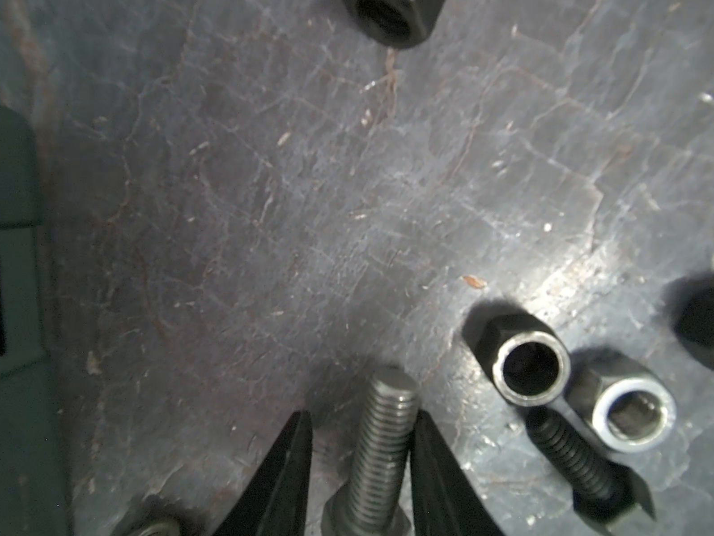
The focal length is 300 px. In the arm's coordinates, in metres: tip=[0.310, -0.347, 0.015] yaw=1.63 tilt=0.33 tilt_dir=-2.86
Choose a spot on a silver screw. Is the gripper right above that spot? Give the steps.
Silver screw: pixel (380, 447)
Going straight down, the gripper lands at: (355, 432)
Error right in the picture ≈ 0.007 m
Error up in the picture ≈ 0.005 m, after correcting for the viewing angle (in raw pixels, the point is below the landing spot)
Picture right, in the arm's axes = (cos(yaw), sin(yaw)) = (cos(1.63), sin(1.63)) = (-0.059, 0.998)
Picture up, in the arm's axes = (-sin(yaw), cos(yaw)) = (-0.998, -0.059)
Move = error right × picture right + error up × picture up = 0.007 × (-0.059, 0.998) + 0.005 × (-0.998, -0.059) = (-0.005, 0.007) m
New position = tip + move = (0.310, -0.347) + (-0.005, 0.007) = (0.305, -0.340) m
Length of the move = √((-0.005)² + 0.007²) = 0.009 m
Lined up (within 0.02 m)? 0.009 < 0.02, so yes
